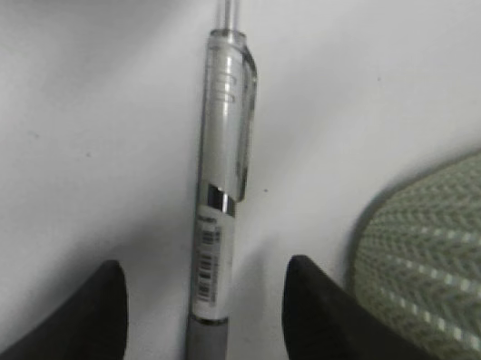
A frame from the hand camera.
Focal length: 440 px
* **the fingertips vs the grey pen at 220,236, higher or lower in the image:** lower
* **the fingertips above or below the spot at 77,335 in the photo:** above
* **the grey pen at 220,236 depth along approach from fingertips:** 1.4 centimeters
